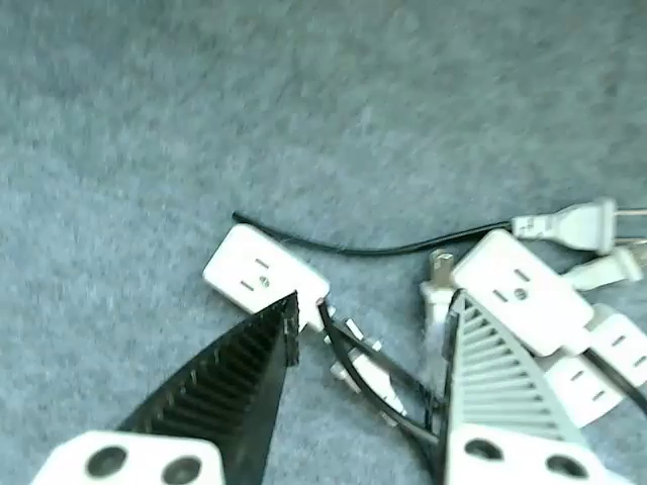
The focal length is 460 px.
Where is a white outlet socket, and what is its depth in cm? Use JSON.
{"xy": [587, 394], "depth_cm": 18.7}
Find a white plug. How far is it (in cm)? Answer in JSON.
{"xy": [253, 270], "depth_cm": 19.3}
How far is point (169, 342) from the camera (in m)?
0.22
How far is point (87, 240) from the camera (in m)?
0.22
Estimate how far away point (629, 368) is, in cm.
18.2
